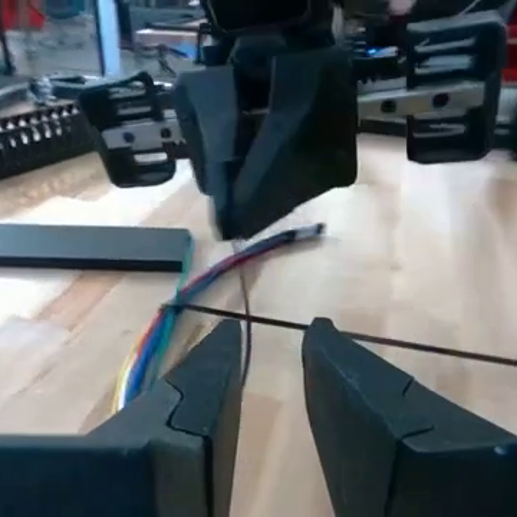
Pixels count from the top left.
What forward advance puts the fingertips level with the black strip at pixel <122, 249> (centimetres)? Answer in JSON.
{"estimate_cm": 23}

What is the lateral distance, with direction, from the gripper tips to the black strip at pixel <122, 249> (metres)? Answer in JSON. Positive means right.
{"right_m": -0.09}

